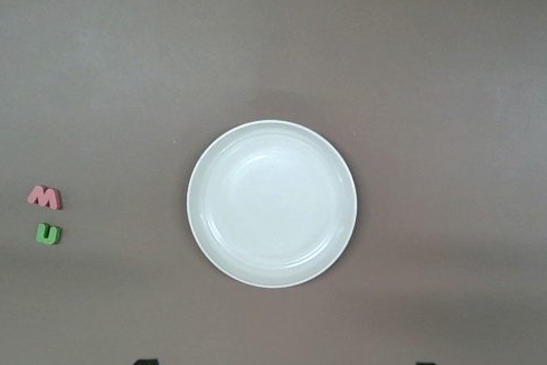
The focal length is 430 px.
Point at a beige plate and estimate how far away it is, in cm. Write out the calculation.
Location: (273, 203)
Edge pixels: (187, 204), (357, 204)
Size in pixels = 357 − 187 = 170 px
Real size ≈ 20.0 cm
Distance from the camera = focal length × real size / size in pixels = 430 × 20.0 / 170 = 50.6 cm
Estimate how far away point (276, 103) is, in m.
0.51
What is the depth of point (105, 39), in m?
0.50
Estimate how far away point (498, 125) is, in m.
0.52
